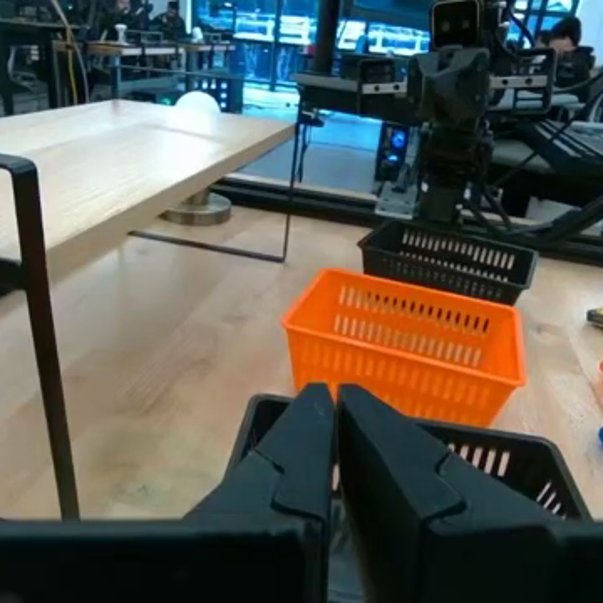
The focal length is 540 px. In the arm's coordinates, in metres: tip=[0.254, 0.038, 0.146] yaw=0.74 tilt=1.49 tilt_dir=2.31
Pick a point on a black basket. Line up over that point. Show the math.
Black basket: at (515, 458)
Going straight down, the gripper lands: below the picture
Offset right in the picture ~ 0.120 m
Offset up in the picture ~ 0.126 m
Picture right, in the arm's axes = (cos(yaw), sin(yaw)) = (cos(0.74), sin(0.74)) = (0.738, 0.674)
Picture up, in the arm's axes = (-sin(yaw), cos(yaw)) = (-0.674, 0.738)
Move = offset right * picture right + offset up * picture up = 0.120 * (0.738, 0.674) + 0.126 * (-0.674, 0.738) = (0.004, 0.174) m
Target = tip + move = (0.254, 0.038) + (0.004, 0.174) = (0.258, 0.212) m
Distance to move = sqrt(0.004**2 + 0.174**2) = 0.174 m
Already lined up (within 0.02 m)? 0.174 >= 0.02, so no
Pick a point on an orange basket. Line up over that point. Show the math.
Orange basket: at (354, 342)
Going straight down, the gripper lands: below the picture
Offset right in the picture ~ 0.044 m
Offset up in the picture ~ 0.207 m
Picture right, in the arm's axes = (cos(yaw), sin(yaw)) = (cos(0.74), sin(0.74)) = (0.738, 0.674)
Picture up, in the arm's axes = (-sin(yaw), cos(yaw)) = (-0.674, 0.738)
Move = offset right * picture right + offset up * picture up = 0.044 * (0.738, 0.674) + 0.207 * (-0.674, 0.738) = (-0.107, 0.182) m
Target = tip + move = (0.254, 0.038) + (-0.107, 0.182) = (0.147, 0.220) m
Distance to move = sqrt((-0.107)**2 + 0.182**2) = 0.211 m
Already lined up (within 0.02 m)? 0.211 >= 0.02, so no
